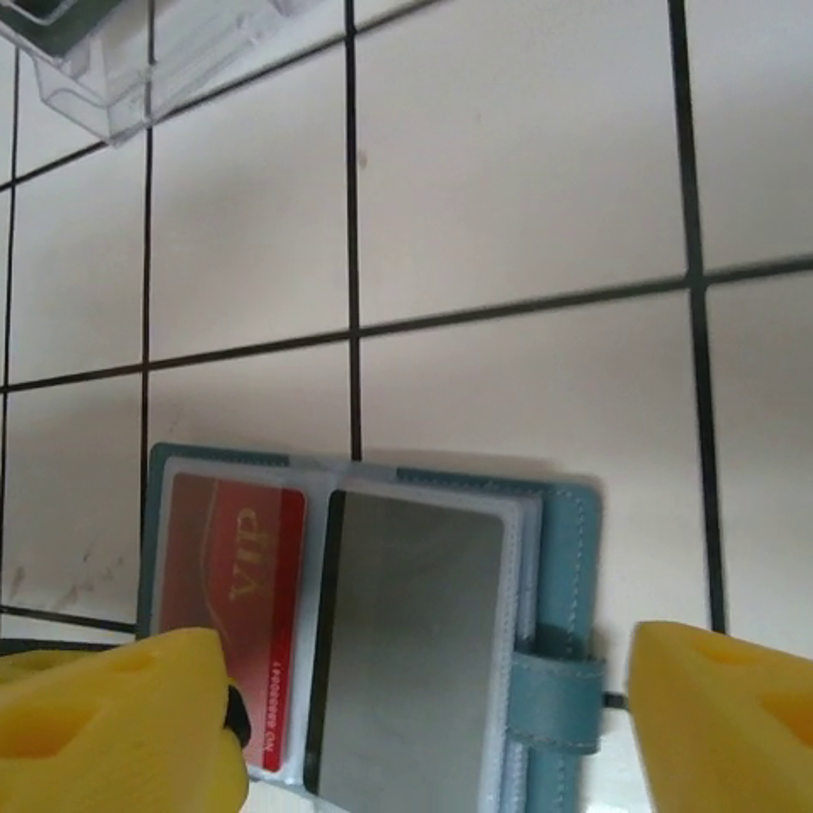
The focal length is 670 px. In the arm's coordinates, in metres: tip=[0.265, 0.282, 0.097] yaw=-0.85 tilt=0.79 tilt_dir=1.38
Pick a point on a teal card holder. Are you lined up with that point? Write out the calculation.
Teal card holder: at (568, 559)
Spot straight below the gripper: (603, 590)
Offset right in the image ≈ -0.007 m
Offset up in the image ≈ 0.007 m
Image right, in the arm's axes = (cos(yaw), sin(yaw)) = (cos(-0.85), sin(-0.85)) = (0.660, -0.751)
Image up, in the arm's axes = (-sin(yaw), cos(yaw)) = (0.751, 0.660)
Move = offset right × image right + offset up × image up = -0.007 × (0.660, -0.751) + 0.007 × (0.751, 0.660) = (0.001, 0.010) m
Goal = tip + move = (0.265, 0.282) + (0.001, 0.010) = (0.266, 0.292) m
Length of the move = √(0.001² + 0.010²) = 0.010 m
Lined up (within 0.02 m)? 0.010 < 0.02, so yes
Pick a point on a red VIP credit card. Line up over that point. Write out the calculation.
Red VIP credit card: at (229, 590)
Spot straight below the gripper: (603, 590)
Offset right in the image ≈ -0.114 m
Offset up in the image ≈ -0.005 m
Image right, in the arm's axes = (cos(yaw), sin(yaw)) = (cos(-0.85), sin(-0.85)) = (0.660, -0.751)
Image up, in the arm's axes = (-sin(yaw), cos(yaw)) = (0.751, 0.660)
Move = offset right × image right + offset up × image up = -0.114 × (0.660, -0.751) + (-0.005) × (0.751, 0.660) = (-0.079, 0.082) m
Goal = tip + move = (0.265, 0.282) + (-0.079, 0.082) = (0.186, 0.364) m
Length of the move = √((-0.079)² + 0.082²) = 0.114 m
Lined up to begin with (within 0.02 m)? 0.114 ≥ 0.02, so no
